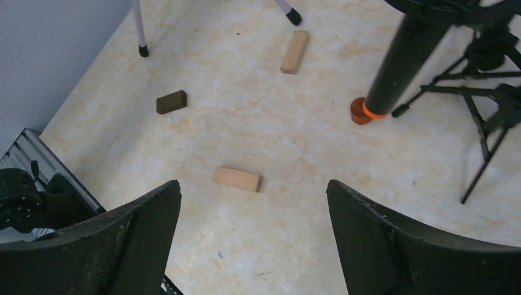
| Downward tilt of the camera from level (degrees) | 63 |
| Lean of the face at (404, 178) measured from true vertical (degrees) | 90 |
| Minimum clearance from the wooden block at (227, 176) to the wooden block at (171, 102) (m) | 0.151 |
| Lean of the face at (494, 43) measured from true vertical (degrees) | 39 |
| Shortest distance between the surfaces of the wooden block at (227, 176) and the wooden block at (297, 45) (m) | 0.176 |
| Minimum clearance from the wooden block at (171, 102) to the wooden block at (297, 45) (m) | 0.185 |
